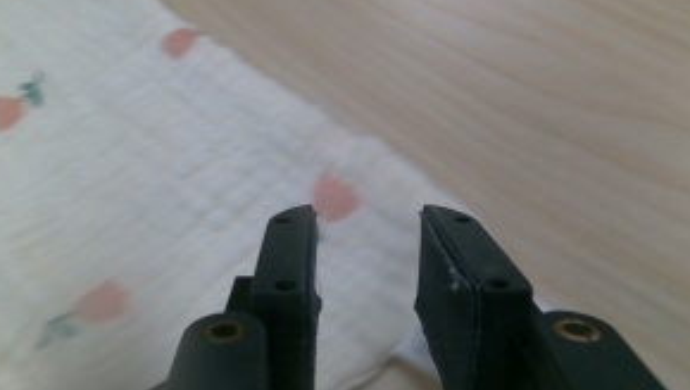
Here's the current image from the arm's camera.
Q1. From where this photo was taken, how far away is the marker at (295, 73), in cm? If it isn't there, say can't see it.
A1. can't see it

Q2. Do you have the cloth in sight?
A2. Yep.

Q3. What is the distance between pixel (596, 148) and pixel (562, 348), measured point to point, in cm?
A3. 11.9 centimetres.

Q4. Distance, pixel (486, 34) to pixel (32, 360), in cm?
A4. 18.7 centimetres.

